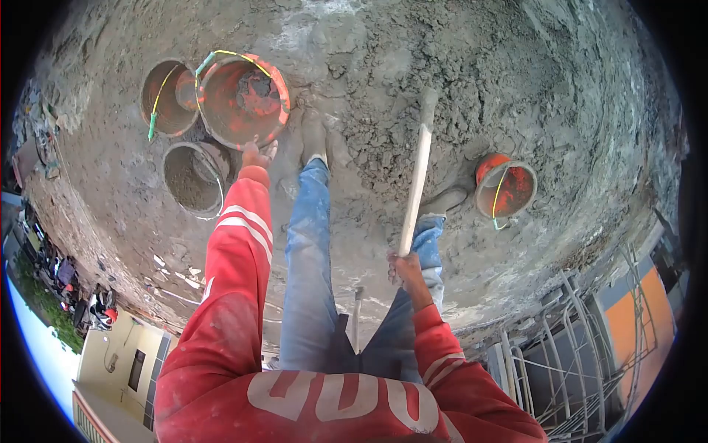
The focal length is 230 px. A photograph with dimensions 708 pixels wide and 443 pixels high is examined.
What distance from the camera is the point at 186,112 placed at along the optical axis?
68.8 cm

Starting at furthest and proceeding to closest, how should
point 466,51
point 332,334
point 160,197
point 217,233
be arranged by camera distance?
point 160,197 → point 466,51 → point 332,334 → point 217,233

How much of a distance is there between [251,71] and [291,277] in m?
0.682

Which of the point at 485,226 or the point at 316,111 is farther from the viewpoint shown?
the point at 485,226

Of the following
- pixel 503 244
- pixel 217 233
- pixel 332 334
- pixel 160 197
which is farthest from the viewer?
pixel 503 244

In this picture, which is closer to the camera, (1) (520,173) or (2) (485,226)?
(1) (520,173)

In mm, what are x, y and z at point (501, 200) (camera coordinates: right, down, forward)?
(715, -56, 890)

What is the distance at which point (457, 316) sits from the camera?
1884mm

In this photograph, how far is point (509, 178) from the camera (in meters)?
0.904

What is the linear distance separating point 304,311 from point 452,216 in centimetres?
84.3

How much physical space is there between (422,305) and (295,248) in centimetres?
32.9

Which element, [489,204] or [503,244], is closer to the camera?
[489,204]

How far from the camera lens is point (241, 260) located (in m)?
0.283

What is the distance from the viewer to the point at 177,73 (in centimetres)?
57.1

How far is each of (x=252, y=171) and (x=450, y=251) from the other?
1.185 meters

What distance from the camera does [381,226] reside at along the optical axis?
112.1 centimetres

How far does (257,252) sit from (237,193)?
0.140m

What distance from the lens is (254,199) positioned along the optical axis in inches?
15.69

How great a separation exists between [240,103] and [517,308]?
3111mm

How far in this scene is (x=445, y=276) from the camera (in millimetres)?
1438

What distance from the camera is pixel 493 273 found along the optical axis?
1431 mm

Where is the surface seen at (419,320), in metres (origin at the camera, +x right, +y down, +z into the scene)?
(0.159, 0.244, 0.453)

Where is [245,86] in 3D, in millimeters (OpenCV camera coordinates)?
(-373, -447, 656)
